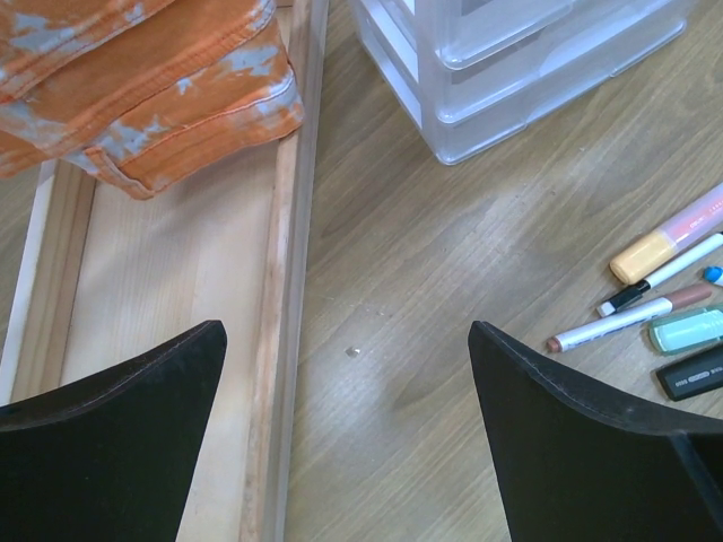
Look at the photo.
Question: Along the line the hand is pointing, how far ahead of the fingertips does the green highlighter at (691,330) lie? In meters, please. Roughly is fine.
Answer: 0.09 meters.

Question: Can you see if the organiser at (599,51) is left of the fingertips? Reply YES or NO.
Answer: NO.

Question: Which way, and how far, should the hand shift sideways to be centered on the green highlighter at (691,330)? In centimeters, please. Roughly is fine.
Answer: Right by 24 centimeters.

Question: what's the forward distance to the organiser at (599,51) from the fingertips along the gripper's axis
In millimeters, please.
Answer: 254 millimeters.

